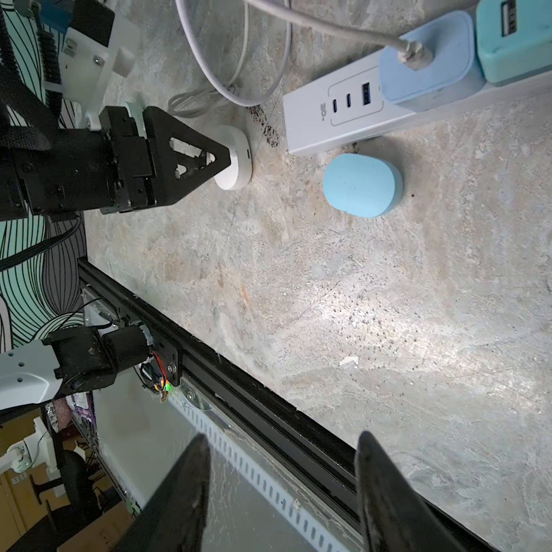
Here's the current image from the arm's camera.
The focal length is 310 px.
Distance from the jaw tips to the white power strip @ <336, 112> along the approach axis? Answer in mm. Roughly is fine. Leave out the unit.
=> 188
what sideways move puts the gripper in line with the white power strip @ <336, 112>? Answer in mm. Roughly is fine.
=> 43 to the right
